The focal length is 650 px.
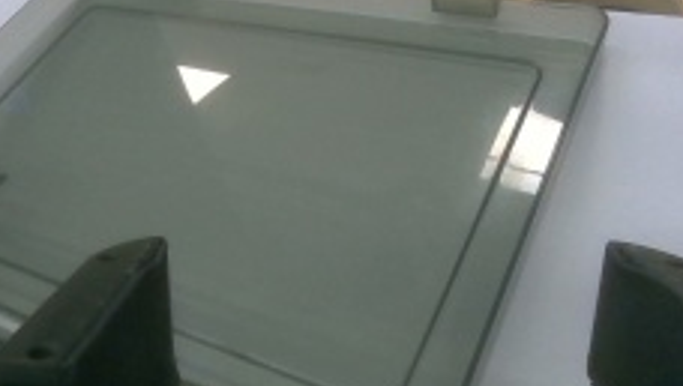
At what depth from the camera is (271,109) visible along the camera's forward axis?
0.207 m

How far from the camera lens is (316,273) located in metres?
0.173

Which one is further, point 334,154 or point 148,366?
point 334,154

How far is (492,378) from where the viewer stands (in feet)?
0.486

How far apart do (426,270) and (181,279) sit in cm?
6.9

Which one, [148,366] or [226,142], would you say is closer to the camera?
[148,366]

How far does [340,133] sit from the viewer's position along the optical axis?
0.638 feet

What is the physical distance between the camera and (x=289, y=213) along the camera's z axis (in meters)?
0.185

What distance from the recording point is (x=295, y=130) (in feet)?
0.656

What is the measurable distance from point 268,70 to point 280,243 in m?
0.065

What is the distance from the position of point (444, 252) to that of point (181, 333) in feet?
0.241

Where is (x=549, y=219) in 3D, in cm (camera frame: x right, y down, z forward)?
(5.2, 0.7, 16.4)

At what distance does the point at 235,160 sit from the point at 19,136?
8.8 cm

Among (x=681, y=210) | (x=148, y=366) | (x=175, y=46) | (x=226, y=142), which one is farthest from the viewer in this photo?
(x=175, y=46)

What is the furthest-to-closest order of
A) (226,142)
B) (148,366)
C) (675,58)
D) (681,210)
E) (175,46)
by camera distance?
(175,46) → (226,142) → (675,58) → (681,210) → (148,366)

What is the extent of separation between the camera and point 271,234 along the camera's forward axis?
0.183m

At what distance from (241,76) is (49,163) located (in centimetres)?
7.2

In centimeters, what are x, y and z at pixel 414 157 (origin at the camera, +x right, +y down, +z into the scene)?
(2.0, -1.0, 18.4)

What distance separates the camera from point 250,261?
0.180 meters

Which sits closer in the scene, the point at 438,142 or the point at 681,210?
the point at 681,210

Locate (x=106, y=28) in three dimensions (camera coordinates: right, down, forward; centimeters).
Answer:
(-8.9, -6.2, 24.9)

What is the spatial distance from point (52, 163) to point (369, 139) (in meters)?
0.110

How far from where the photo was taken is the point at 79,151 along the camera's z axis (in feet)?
0.717
